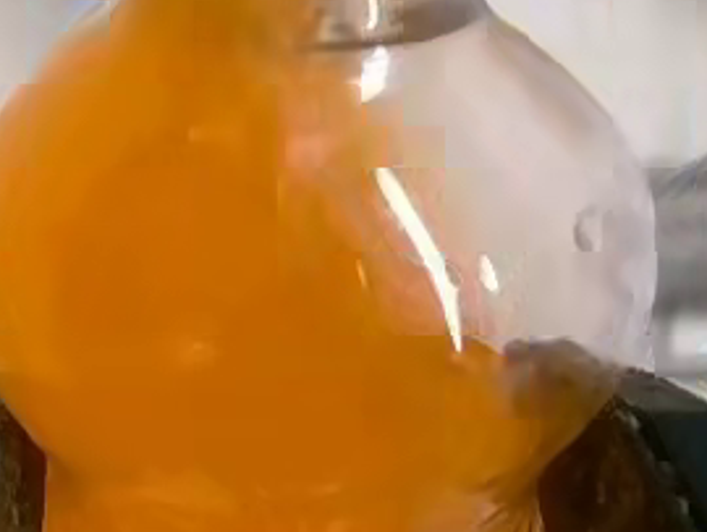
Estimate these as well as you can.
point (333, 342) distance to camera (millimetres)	72
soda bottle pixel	(302, 428)
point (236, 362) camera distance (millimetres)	72
